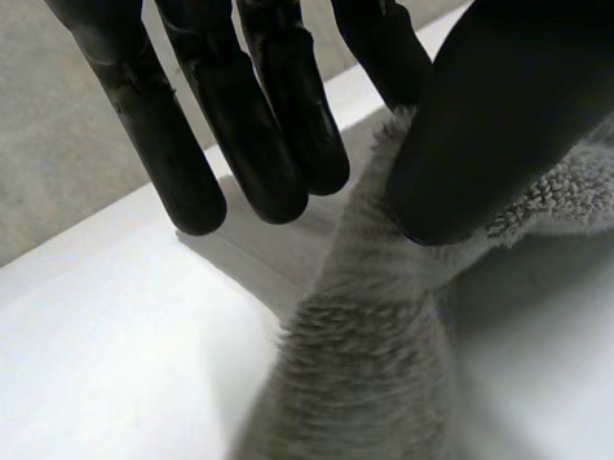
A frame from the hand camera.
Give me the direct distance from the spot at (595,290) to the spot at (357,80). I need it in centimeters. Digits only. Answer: 47.8
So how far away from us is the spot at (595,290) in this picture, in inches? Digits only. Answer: 7.3
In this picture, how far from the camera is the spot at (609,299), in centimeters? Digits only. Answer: 17.8
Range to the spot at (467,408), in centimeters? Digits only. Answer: 16.8
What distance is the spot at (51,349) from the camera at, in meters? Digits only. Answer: 0.370
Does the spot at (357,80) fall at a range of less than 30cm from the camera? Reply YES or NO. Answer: NO
